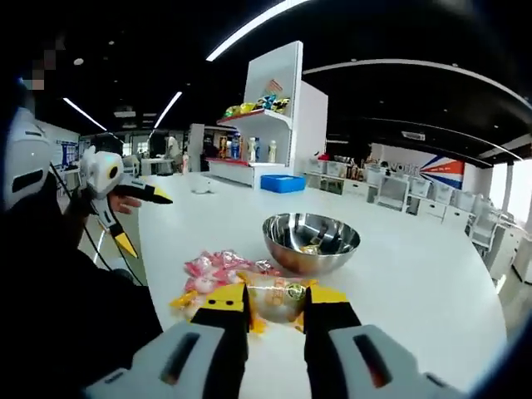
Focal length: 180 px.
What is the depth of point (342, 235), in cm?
36.1
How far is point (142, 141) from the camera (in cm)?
534.2
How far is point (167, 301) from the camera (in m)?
0.212
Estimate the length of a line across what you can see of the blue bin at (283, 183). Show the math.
Real span ≈ 31.6 cm
Edge pixels: (260, 184), (305, 184)
Apparent span = 305 - 260 = 45 px
